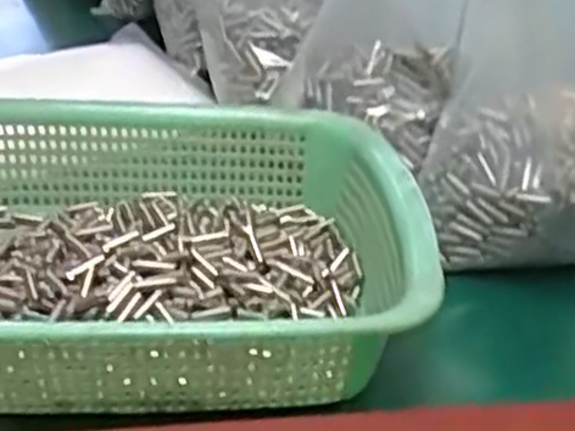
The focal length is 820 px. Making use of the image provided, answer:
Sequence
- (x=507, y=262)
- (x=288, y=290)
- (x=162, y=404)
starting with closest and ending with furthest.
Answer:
(x=162, y=404)
(x=288, y=290)
(x=507, y=262)

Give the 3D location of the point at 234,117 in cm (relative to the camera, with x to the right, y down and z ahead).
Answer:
(-3.3, -6.1, 51.9)

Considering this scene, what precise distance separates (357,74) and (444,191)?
0.101 metres

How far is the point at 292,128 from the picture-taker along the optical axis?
0.519 metres

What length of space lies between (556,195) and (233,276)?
0.600ft

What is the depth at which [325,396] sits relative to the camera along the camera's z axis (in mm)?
387

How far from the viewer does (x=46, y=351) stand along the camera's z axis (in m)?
0.341

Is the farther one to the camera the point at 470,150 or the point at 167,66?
the point at 167,66

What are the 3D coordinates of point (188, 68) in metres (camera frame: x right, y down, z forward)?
(-0.087, -0.128, 0.731)

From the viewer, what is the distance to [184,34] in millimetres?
739

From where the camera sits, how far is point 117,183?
0.526 metres

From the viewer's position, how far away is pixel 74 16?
0.893m

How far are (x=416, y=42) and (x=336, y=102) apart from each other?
0.209ft

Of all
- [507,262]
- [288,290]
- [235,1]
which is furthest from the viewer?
[235,1]

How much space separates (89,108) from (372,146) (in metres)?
0.173

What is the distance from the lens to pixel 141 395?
371 millimetres

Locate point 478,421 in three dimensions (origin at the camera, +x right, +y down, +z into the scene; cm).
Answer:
(8.1, 8.8, 34.4)

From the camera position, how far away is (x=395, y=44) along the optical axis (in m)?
0.536

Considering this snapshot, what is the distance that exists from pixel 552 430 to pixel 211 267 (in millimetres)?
185

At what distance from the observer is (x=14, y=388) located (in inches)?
14.10

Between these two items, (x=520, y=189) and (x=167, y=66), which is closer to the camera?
(x=520, y=189)

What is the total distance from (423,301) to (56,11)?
2.255 feet
